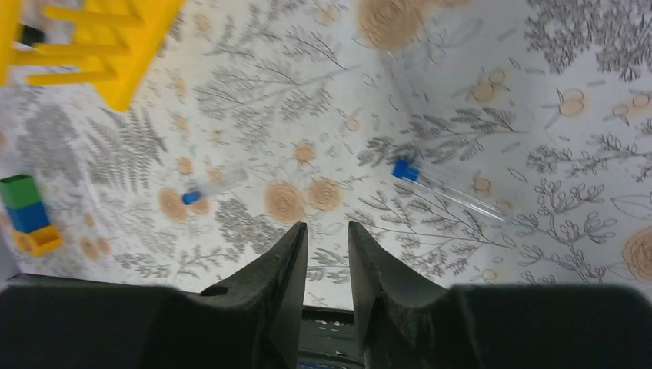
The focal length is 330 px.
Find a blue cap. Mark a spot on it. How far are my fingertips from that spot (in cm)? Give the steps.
Where the fingertips would meet: at (327, 229), depth ≈ 14.9 cm
Blue cap: at (406, 172), depth ≈ 22.9 cm
Ahead = object depth − fingertip depth = 22.9 − 14.9 = 8.0 cm
Right of the fingertips ≈ 5.4 cm
Down from the fingertips ≈ -2.9 cm
Distance = √(ahead² + right² + down²) = √(8.0² + 5.4² + (-2.9)²) = 10.1 cm
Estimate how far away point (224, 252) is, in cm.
35.1
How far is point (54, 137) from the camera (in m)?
0.409
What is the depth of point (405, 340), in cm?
5.2
